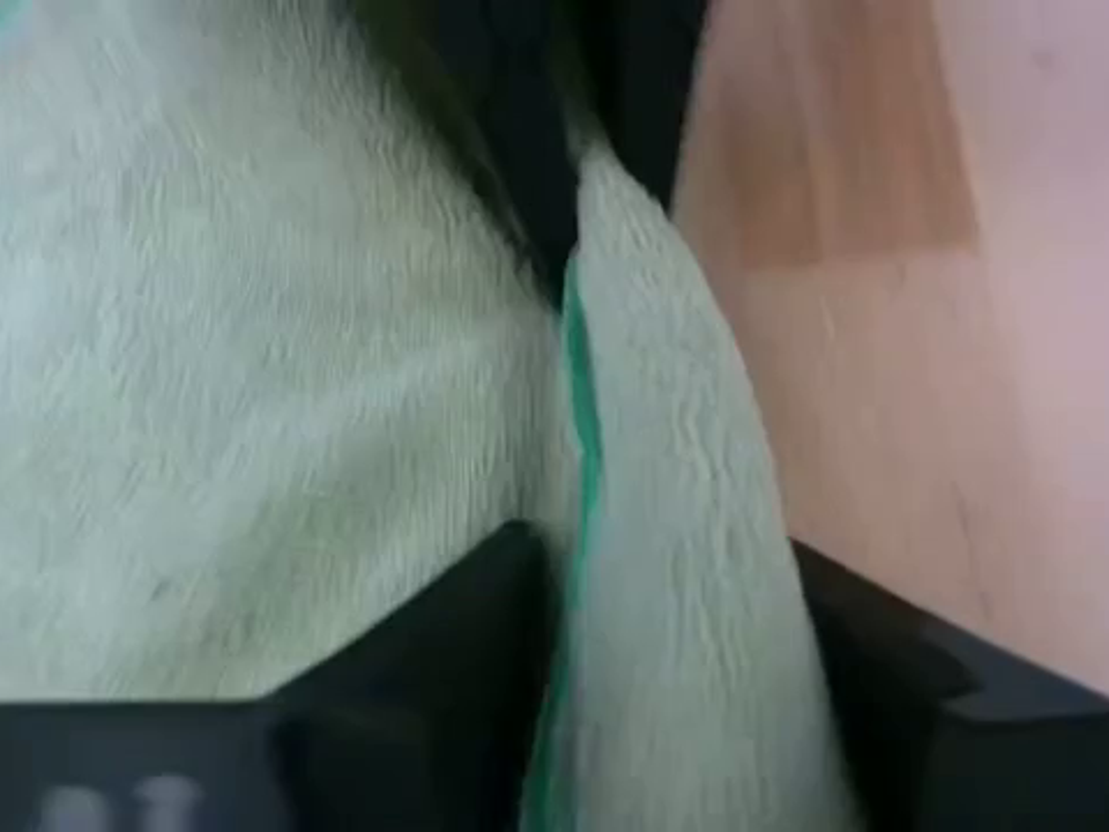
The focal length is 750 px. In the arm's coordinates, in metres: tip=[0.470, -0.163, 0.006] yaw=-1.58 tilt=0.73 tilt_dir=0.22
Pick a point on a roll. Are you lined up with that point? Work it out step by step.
Roll: pixel (666, 576)
Where the gripper would land if lowered straight down: (625, 554)
Error right in the picture ≈ 0.007 m
Error up in the picture ≈ -0.006 m
Picture right, in the arm's axes = (cos(yaw), sin(yaw)) = (cos(-1.58), sin(-1.58)) = (-0.009, -1.000)
Picture up, in the arm's axes = (-sin(yaw), cos(yaw)) = (1.000, -0.009)
Move = error right × picture right + error up × picture up = 0.007 × (-0.009, -1.000) + (-0.006) × (1.000, -0.009) = (-0.006, -0.007) m
New position = tip + move = (0.470, -0.163) + (-0.006, -0.007) = (0.464, -0.170) m
Distance to move = √((-0.006)² + (-0.007)²) = 0.009 m
Lined up (within 0.02 m)? 0.009 < 0.02, so yes
